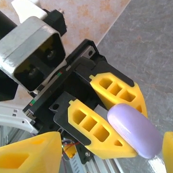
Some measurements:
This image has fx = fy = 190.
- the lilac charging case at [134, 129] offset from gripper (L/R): Right: 17 mm.
